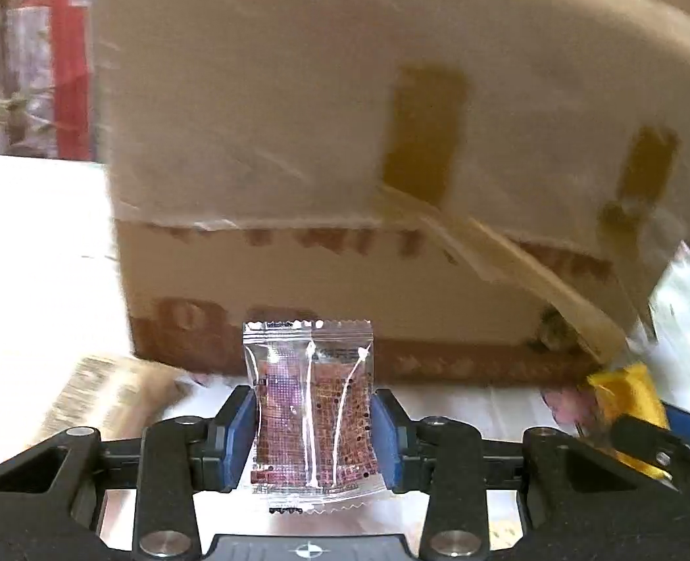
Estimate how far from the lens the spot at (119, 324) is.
28.0 cm

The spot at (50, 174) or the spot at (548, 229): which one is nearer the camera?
the spot at (548, 229)

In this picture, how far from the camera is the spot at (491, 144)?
18.1 cm

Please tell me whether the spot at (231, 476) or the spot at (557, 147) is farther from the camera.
the spot at (557, 147)

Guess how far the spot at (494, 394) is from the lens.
28.4 cm

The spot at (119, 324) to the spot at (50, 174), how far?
22.5 cm

